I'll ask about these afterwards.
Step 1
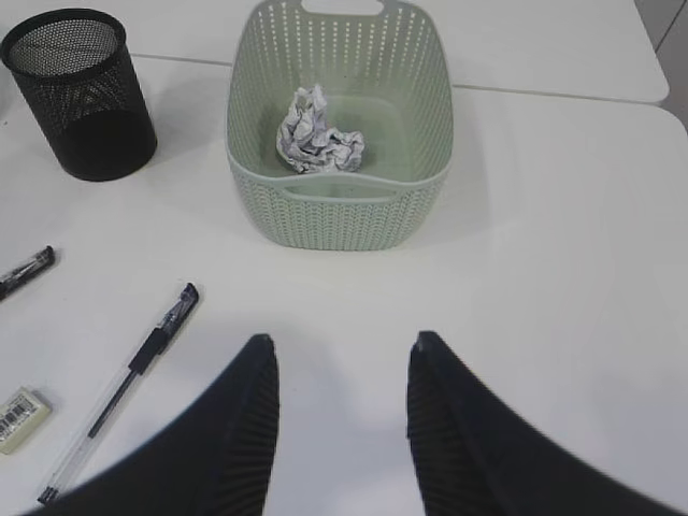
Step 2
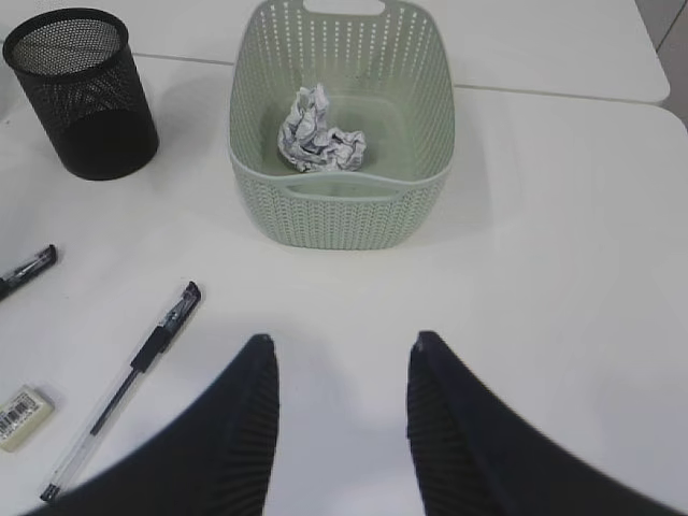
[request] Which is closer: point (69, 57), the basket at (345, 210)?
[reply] basket at (345, 210)
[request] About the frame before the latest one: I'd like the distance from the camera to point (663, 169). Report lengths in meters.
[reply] 0.462
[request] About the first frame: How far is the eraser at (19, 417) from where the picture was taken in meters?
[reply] 0.310
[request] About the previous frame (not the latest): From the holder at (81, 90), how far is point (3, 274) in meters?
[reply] 0.142
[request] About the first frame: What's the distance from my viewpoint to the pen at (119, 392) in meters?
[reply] 0.327
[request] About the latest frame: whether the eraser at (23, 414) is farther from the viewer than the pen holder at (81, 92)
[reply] No.
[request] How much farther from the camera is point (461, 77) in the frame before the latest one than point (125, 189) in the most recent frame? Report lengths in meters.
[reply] 0.104
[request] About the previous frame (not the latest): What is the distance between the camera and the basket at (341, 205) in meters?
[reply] 0.333
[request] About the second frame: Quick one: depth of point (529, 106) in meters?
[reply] 0.506
